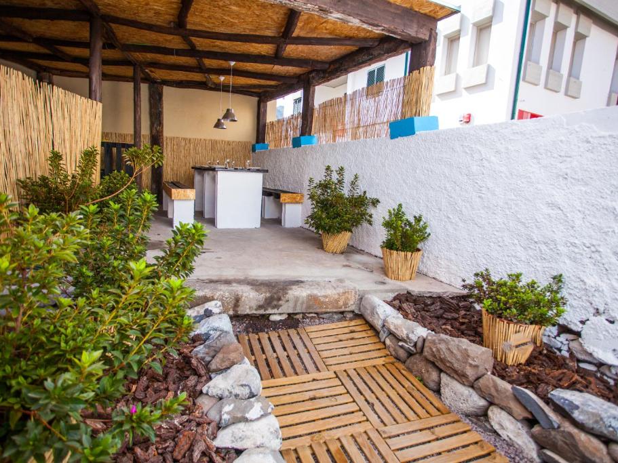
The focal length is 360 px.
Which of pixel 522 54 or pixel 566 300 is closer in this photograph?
pixel 566 300

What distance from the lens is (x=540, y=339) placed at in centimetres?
238

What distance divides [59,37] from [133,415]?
23.8 feet

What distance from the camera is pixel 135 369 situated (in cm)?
115

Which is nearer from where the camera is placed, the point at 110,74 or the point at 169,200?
the point at 169,200

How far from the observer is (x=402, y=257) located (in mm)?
3412

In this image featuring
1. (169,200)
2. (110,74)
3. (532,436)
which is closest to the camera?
(532,436)

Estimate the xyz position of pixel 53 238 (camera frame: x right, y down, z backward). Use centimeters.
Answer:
(-86, 3, -119)

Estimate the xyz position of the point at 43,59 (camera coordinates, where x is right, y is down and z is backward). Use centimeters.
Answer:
(-548, -353, -726)

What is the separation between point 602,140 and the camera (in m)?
2.28

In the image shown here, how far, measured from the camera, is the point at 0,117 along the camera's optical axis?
2336 millimetres

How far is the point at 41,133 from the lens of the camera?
2.87 meters

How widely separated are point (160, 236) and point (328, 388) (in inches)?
139

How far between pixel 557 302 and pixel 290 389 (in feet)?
5.90

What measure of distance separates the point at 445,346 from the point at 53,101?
3644 mm

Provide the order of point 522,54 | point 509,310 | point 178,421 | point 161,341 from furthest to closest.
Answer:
point 522,54
point 509,310
point 178,421
point 161,341

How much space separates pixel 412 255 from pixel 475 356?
1357 mm

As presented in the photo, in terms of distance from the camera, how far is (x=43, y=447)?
818mm

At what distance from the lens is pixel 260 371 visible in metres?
2.41

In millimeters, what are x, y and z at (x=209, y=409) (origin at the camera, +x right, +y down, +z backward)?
(-500, 890, -1779)

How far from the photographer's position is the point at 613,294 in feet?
7.28

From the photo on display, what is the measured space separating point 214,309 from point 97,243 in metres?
1.05

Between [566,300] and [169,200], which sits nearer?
[566,300]
